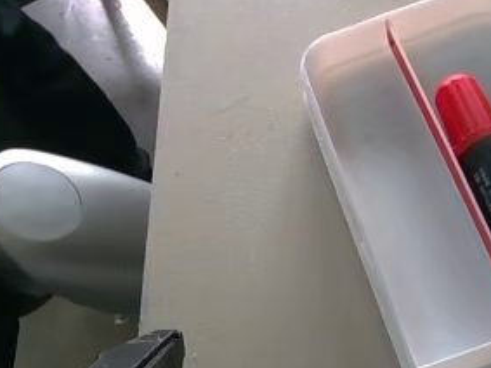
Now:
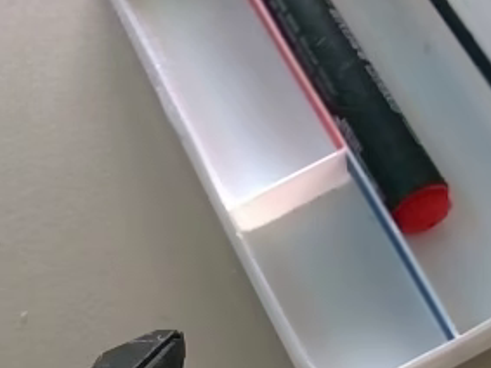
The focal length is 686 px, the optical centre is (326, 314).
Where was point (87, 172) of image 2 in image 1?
[283, 306]
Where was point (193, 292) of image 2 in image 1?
out of view
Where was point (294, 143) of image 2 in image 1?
[479, 308]
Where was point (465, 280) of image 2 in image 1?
out of view
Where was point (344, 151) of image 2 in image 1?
out of view
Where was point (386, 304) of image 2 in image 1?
out of view
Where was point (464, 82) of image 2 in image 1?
out of view
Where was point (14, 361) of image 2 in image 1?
out of view
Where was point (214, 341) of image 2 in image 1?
out of view
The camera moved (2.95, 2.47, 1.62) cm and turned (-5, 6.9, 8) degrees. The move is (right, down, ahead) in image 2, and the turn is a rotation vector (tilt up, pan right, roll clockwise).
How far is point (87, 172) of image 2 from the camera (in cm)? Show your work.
Same point in image 1: (283, 306)
Lens distortion: small
With the camera's turn undone = (283, 306) rotated by (5, -6.9, -8) degrees = (194, 258)
Parallax in x = 194 − 87 = 107 px
Pixels from centre = 194 − 326 = -132 px
Depth = (focal length × move right − pixels from centre × move ahead) ÷ parallax = (686 × 2.95 − (-132) × 1.62) ÷ 107 = (2023.7 − (-213.84)) ÷ 107 = 2237.54 ÷ 107 = 20.9 cm
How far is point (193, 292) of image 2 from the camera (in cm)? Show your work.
Same point in image 1: out of view, so can't triangulate
Depth ≈ 19.2 cm
